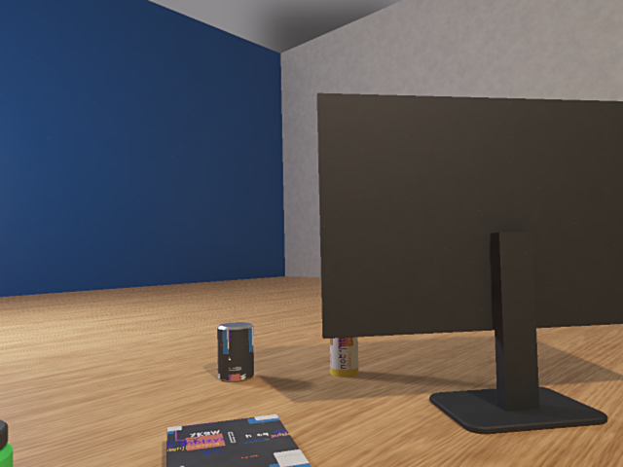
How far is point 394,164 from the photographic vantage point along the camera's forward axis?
735mm

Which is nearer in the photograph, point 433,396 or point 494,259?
point 494,259

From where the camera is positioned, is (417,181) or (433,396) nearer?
(417,181)

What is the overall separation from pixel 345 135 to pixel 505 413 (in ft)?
1.574

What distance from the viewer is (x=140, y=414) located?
0.768 m

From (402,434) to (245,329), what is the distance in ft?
1.327

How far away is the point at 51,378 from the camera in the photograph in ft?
3.314

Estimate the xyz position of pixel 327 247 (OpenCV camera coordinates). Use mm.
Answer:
(24, 21, 714)

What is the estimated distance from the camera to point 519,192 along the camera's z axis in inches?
30.04

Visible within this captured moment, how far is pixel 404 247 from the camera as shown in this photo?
0.732 metres

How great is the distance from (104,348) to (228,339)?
57.1cm

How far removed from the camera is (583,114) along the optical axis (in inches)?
30.93

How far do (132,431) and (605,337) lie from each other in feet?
4.137

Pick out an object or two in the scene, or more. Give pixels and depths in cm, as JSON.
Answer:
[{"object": "can", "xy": [236, 351], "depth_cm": 94.9}, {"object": "monitor", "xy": [473, 233], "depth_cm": 74.9}]

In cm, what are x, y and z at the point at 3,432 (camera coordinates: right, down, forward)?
(-23.6, 15.2, 36.4)

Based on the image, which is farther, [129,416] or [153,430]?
[129,416]

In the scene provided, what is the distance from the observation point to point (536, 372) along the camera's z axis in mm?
726

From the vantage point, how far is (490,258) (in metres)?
0.751
